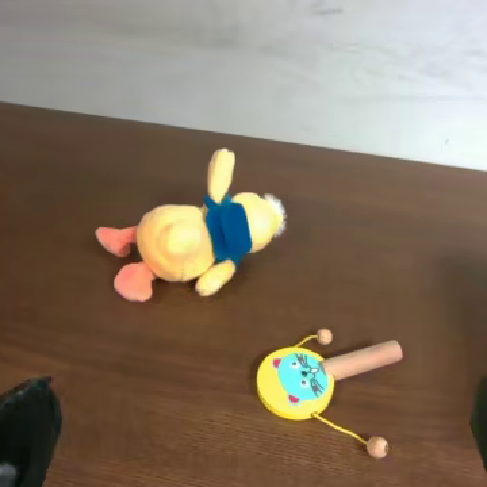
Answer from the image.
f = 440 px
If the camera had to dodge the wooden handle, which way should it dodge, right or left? left
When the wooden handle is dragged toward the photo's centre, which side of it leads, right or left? left
